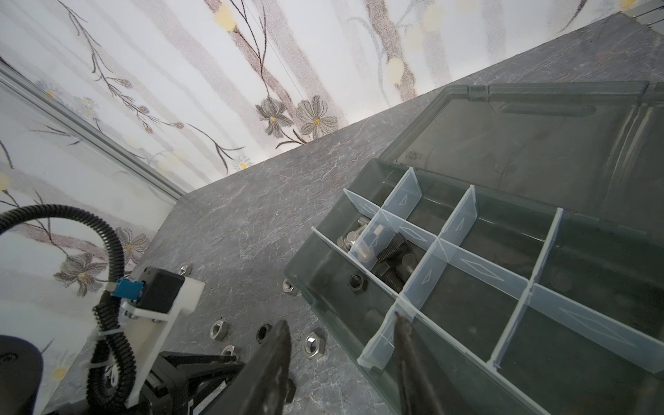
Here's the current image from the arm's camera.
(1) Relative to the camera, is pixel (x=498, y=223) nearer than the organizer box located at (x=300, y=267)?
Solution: Yes.
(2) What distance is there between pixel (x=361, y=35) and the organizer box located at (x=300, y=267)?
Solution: 0.399 meters.
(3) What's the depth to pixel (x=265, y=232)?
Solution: 0.452 meters.
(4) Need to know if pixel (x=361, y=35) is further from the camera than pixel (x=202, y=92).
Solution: No.
